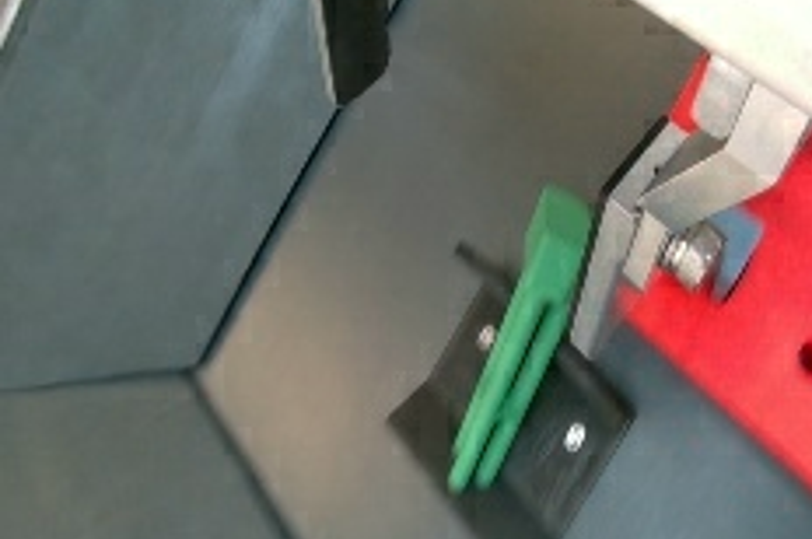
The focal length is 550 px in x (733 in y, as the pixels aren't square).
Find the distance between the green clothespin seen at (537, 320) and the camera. Approximately 31.6 centimetres.
